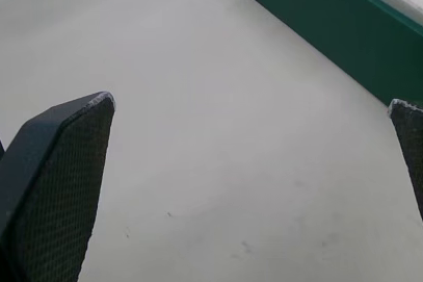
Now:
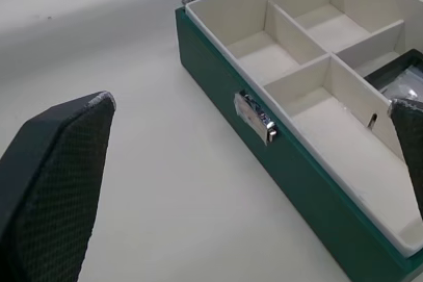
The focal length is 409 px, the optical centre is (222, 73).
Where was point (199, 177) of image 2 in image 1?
[222, 49]
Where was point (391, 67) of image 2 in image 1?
out of view
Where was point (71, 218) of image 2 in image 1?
on the gripper
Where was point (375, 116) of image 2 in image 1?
out of view
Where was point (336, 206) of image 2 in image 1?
[388, 33]
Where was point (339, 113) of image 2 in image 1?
out of view
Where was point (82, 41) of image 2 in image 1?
out of view
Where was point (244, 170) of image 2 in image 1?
[272, 35]
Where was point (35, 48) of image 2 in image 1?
out of view
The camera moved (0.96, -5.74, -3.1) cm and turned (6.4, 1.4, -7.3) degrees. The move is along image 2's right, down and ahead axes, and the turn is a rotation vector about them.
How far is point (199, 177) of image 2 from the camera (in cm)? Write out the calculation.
Same point in image 1: (222, 49)
Lens distortion: small
Corrected for the turn = (222, 49) rotated by (-6.4, -1.4, 7.3) degrees = (212, 94)
Shift in y = 94 − 177 = -83 px
Pixels from centre = 94 − 73 = 21 px
Depth = (focal length × move down − pixels from centre × move ahead) / shift = (409 × (-5.74) − 21 × (-3.1)) / (-83) = (-2347.66 − (-65.1)) / (-83) = -2282.56 / (-83) = 27.5 cm
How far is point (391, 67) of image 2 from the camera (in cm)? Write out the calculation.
Same point in image 1: out of view, so can't triangulate
Estimated depth ≈ 31.4 cm
